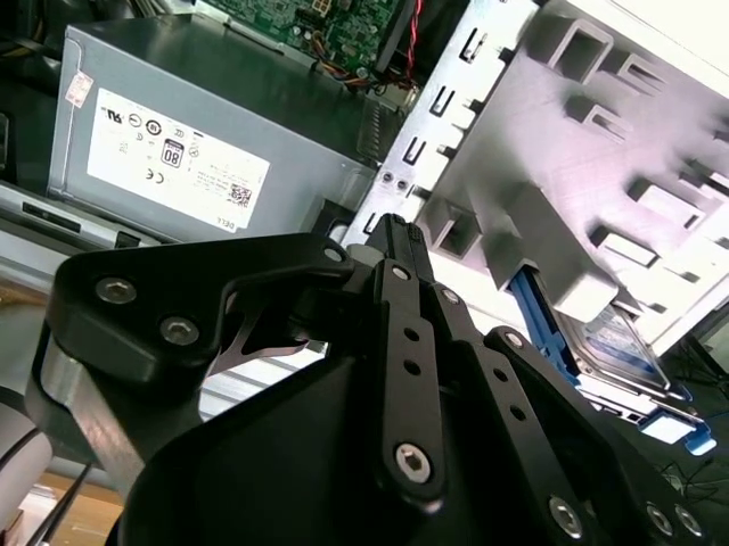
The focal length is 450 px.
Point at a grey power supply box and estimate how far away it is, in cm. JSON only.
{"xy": [196, 135], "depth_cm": 19.9}
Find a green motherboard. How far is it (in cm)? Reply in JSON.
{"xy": [353, 25], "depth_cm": 29.6}
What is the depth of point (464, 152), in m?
0.354
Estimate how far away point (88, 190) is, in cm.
21.4
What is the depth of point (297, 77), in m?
0.284
